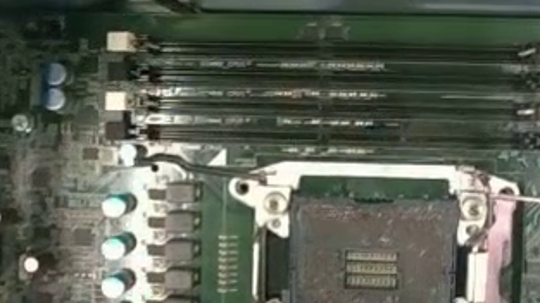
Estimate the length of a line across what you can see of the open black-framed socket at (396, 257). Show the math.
Physical span ≈ 9.3 cm
Opposite edges: (255, 245), (517, 268)
Span in the image = √((517 - 255)² + (268 - 245)²) = 263 px
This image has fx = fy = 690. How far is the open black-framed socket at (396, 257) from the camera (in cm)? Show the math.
Distance = focal length × physical span / span in the image = 690 × 9.3 / 263 = 24.4 cm
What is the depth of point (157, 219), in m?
0.249
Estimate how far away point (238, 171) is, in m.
0.248
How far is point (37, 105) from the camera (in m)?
0.252
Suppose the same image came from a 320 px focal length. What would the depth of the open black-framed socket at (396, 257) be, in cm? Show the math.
Distance = focal length × physical span / span in the image = 320 × 9.3 / 263 = 11.3 cm
